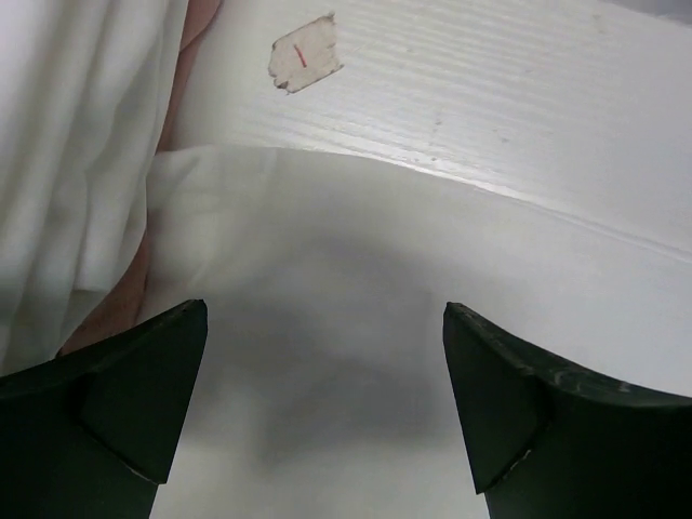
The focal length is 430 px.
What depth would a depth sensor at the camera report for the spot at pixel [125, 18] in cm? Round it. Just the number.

10

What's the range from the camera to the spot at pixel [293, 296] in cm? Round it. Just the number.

17

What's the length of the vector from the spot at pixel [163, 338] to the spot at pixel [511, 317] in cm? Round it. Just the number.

13

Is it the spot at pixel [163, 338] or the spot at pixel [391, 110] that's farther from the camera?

spot at pixel [391, 110]

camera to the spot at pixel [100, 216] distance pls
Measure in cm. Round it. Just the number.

11

